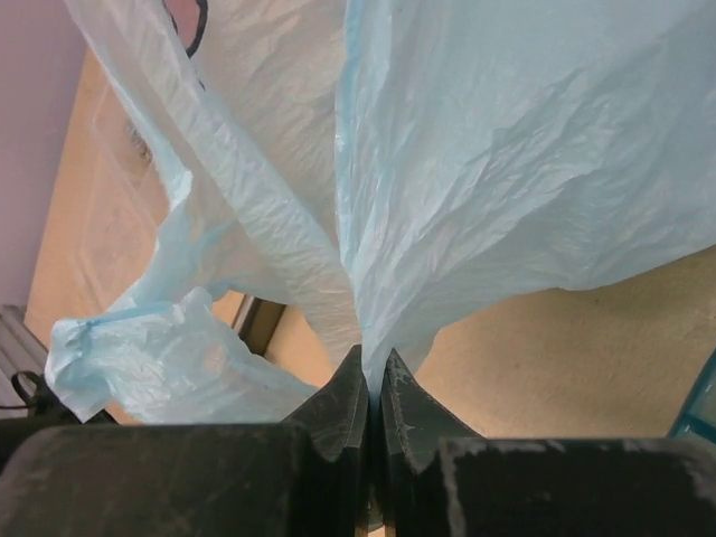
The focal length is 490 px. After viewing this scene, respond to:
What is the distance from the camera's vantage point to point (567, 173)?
12.4 cm

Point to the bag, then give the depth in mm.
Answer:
(570, 144), 123 mm

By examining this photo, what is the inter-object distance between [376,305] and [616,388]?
113 millimetres

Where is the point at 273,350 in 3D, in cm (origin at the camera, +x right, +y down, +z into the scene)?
(-5.1, 5.0, 29.9)

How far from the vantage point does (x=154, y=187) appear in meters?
0.418

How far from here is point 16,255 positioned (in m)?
0.638

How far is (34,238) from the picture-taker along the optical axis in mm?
646

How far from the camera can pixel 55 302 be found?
1.768 feet

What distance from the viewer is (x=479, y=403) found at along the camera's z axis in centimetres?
21.0

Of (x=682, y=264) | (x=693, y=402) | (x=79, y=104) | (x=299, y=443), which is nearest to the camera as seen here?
(x=299, y=443)

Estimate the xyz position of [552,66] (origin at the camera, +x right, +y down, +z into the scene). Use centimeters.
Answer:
(4.9, -5.1, 12.0)

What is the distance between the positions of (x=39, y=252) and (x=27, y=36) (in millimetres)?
255

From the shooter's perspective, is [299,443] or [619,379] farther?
[619,379]

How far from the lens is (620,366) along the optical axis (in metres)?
0.175

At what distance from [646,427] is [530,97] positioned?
4.95 inches

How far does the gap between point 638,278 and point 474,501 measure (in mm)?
175

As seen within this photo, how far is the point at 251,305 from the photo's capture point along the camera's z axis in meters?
0.284
